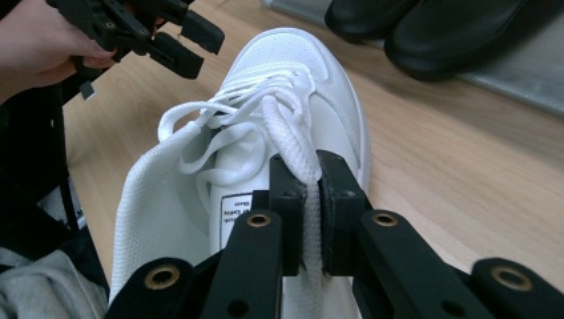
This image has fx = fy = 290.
Q: How far off is the surface at column 129, row 245 from whoever took this picture?
A: 96 millimeters
Q: Depth estimate for the surface at column 81, row 287, please.
A: 271 millimeters
Q: Who is nearer to the camera, the surface at column 69, row 153 or the surface at column 335, row 208?
A: the surface at column 335, row 208
Q: Give me the depth of the surface at column 287, row 158.
A: 92 millimeters
Q: If I'm looking through this camera, how far away is the surface at column 455, row 117?
A: 245 millimeters
